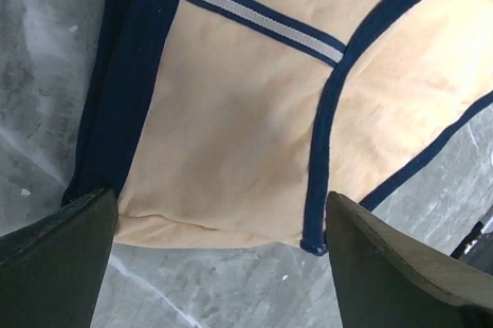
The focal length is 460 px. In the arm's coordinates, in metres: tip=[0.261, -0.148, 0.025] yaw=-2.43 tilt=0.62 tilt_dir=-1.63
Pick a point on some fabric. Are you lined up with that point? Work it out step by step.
Fabric: at (341, 13)
Spot straight below the gripper: (200, 180)
Offset right in the picture ≈ 0.054 m
Offset up in the picture ≈ 0.054 m
Picture right, in the arm's axes = (cos(yaw), sin(yaw)) = (cos(-2.43), sin(-2.43)) = (-0.757, -0.653)
Picture up, in the arm's axes = (-sin(yaw), cos(yaw)) = (0.653, -0.757)
Move = offset right × picture right + offset up × picture up = 0.054 × (-0.757, -0.653) + 0.054 × (0.653, -0.757) = (-0.006, -0.076) m
Target = tip + move = (0.261, -0.148) + (-0.006, -0.076) = (0.255, -0.224) m
Distance to move = √((-0.006)² + (-0.076)²) = 0.076 m
Lined up (within 0.02 m)? 0.076 ≥ 0.02, so no
